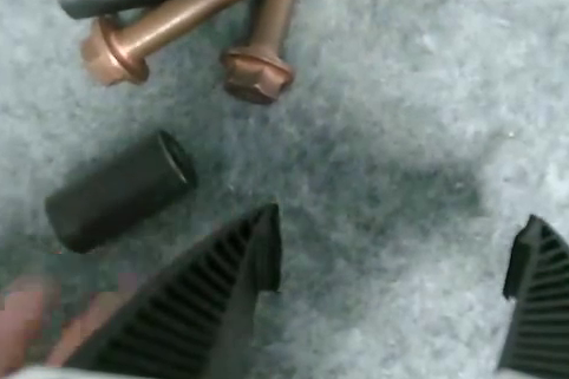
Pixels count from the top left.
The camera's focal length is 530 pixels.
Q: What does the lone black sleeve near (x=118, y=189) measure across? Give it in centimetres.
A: 1.8 centimetres.
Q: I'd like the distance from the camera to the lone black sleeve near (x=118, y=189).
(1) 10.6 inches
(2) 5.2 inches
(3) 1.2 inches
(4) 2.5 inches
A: 2
